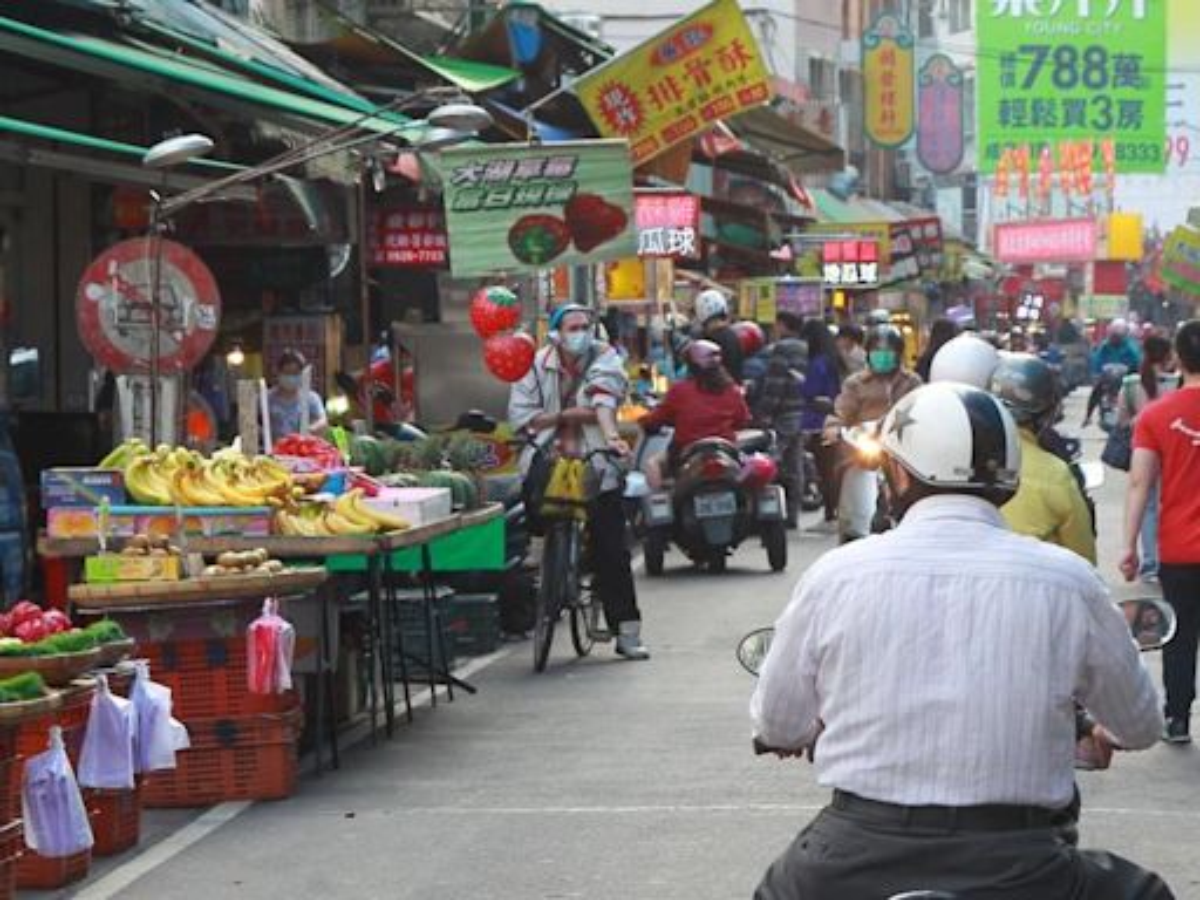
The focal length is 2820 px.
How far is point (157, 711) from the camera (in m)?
9.750
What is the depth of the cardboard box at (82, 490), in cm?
1172.7
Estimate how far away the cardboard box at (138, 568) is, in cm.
1090.6
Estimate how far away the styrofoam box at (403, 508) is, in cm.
1247.7
